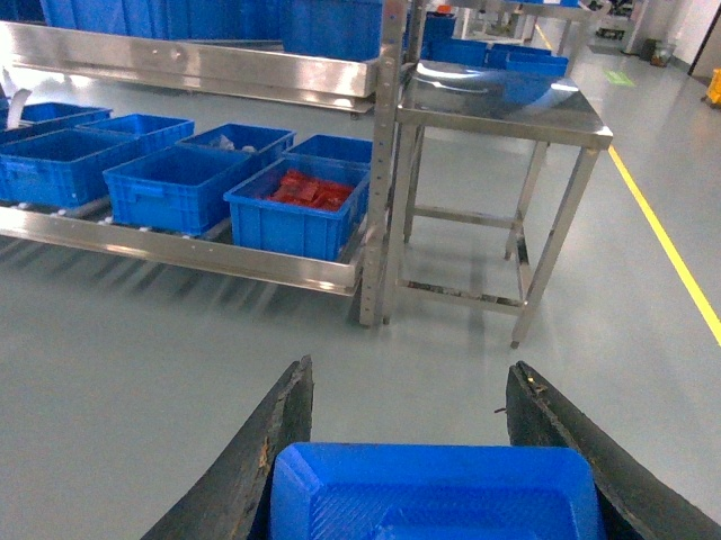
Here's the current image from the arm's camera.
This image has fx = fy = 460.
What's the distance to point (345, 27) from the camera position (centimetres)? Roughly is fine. 139 centimetres
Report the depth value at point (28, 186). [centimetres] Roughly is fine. 148 centimetres
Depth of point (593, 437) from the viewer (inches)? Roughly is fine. 3 inches
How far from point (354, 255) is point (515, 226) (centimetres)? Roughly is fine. 88 centimetres
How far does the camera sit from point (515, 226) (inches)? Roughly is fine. 76 inches
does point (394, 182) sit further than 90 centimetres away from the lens yes
